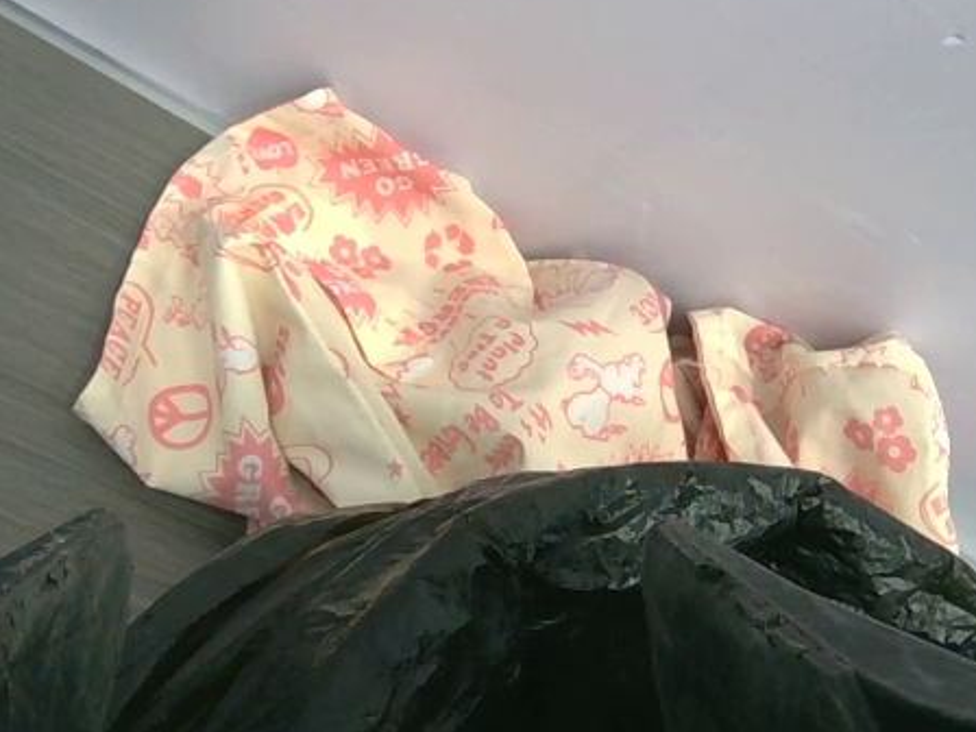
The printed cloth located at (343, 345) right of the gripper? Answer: no
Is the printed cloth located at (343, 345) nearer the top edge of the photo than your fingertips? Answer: yes
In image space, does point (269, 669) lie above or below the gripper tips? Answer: below
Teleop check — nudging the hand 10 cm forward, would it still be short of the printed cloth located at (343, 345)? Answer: yes
